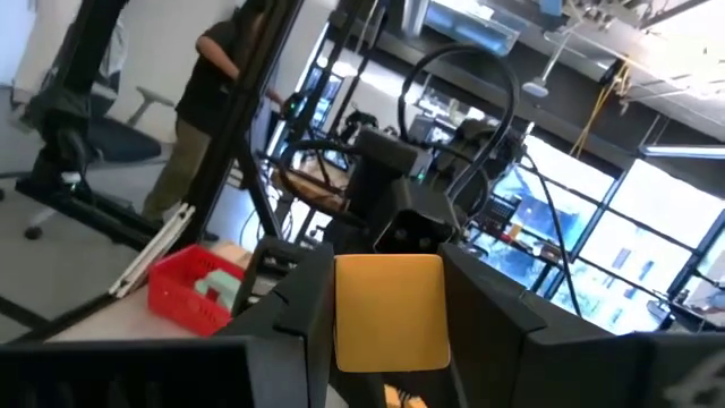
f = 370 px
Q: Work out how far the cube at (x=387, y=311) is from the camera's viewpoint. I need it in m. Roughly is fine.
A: 0.1
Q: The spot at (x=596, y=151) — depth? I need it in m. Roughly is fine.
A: 4.1
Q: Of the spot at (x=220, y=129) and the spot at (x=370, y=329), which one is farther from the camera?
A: spot at (x=220, y=129)
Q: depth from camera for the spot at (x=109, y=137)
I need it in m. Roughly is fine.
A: 1.9
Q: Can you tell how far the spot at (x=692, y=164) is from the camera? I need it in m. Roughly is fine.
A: 4.1
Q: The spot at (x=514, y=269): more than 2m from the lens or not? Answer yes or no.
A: yes
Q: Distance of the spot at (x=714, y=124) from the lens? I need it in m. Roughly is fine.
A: 3.8
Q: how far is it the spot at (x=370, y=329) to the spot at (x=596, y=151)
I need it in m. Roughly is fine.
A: 4.8
